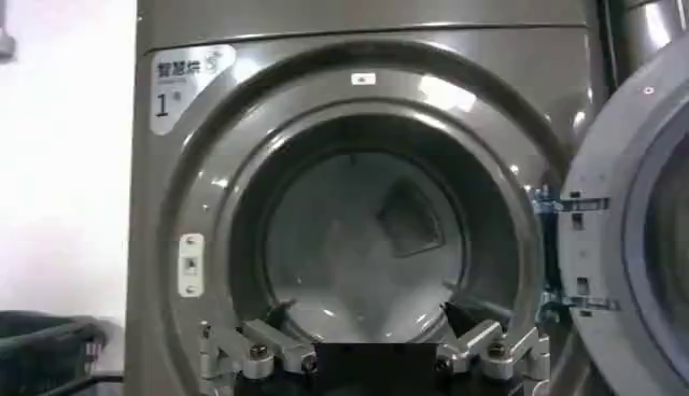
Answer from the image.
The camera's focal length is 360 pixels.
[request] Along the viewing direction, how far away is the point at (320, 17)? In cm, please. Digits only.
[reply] 21.1
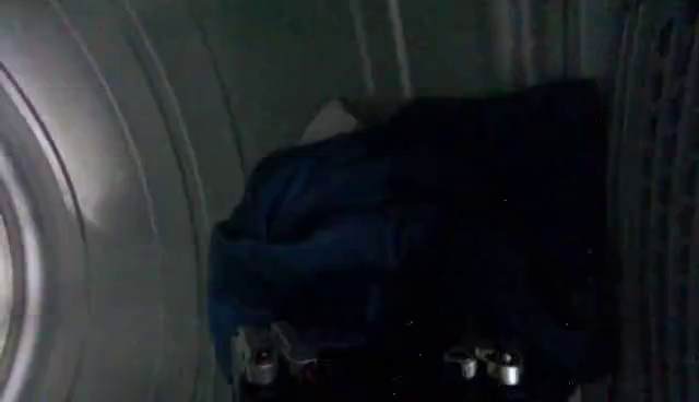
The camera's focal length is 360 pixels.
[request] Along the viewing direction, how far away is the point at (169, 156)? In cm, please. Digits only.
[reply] 23.4
